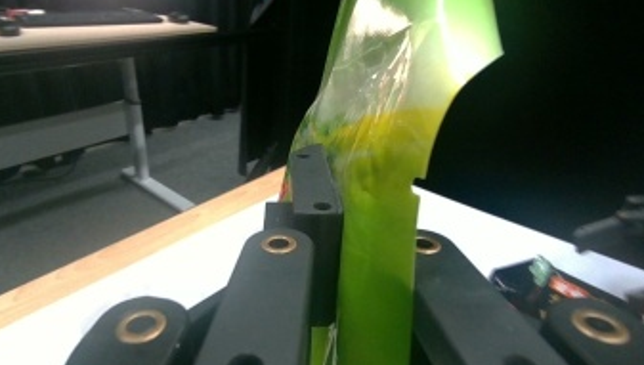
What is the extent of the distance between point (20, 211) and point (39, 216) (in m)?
0.10

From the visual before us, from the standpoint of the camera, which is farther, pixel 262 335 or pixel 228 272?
pixel 228 272

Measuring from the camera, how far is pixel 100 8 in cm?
159.1

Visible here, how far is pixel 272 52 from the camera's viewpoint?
151.4 cm

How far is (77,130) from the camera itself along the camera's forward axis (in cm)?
162.9

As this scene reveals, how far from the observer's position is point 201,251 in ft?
1.49

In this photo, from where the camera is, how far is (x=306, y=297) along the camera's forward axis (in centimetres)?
6.2

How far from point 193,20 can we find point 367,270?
2.33 metres

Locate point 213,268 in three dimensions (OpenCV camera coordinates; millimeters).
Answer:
(-116, 92, 433)

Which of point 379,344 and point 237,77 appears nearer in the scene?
point 379,344

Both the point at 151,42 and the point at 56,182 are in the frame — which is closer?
the point at 151,42

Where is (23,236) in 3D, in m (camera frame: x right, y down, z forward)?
(-1.117, 0.201, 1.477)

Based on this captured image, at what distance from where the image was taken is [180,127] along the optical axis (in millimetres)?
2593

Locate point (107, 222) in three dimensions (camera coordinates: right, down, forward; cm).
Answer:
(-85.8, 16.1, 160.7)

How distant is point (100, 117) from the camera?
1.69 metres

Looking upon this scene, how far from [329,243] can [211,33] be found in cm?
131.6

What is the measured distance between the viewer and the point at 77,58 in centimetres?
99.8

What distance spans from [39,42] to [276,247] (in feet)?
3.97

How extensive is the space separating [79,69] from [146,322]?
86.86 inches

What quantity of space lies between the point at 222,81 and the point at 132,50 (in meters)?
1.60

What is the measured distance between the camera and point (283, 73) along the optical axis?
4.704 ft

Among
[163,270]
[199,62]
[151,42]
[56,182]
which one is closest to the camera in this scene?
[163,270]

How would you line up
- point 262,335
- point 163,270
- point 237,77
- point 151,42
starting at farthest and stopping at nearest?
point 237,77, point 151,42, point 163,270, point 262,335
